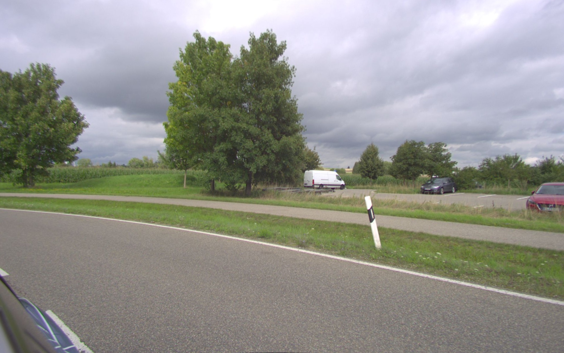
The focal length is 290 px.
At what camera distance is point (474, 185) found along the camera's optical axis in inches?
1090

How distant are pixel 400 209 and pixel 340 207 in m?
2.54

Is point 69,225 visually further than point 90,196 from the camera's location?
No

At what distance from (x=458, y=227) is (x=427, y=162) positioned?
21.9m

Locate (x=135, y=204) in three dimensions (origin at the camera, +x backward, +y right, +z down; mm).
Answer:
(-15489, -7492, 1474)

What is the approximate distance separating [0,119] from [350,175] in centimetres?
5169

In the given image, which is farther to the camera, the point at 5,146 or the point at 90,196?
the point at 5,146

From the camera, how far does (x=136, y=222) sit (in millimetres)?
9106

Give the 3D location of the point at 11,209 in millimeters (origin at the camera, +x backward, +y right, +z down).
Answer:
(-13745, -12474, 1547)

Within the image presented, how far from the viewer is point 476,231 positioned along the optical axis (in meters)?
7.88

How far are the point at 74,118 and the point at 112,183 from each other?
23.8ft

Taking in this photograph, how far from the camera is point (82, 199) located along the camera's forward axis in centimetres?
1832

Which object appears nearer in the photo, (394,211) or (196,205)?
(394,211)

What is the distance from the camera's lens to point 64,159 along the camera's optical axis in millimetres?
26845

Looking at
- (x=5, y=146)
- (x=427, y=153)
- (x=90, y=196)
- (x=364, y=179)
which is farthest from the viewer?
(x=364, y=179)

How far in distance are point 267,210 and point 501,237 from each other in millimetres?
8052

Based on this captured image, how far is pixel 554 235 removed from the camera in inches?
290

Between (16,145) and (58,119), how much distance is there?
3.78 metres

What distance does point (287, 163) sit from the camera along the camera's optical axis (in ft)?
60.6

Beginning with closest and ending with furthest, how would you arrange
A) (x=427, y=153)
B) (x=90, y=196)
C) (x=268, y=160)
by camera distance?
(x=268, y=160) → (x=90, y=196) → (x=427, y=153)

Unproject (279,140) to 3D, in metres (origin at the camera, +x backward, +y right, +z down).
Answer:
(-19.28, 0.12, -2.23)

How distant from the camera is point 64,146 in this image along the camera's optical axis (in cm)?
2644

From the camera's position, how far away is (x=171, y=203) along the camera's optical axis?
16.2m
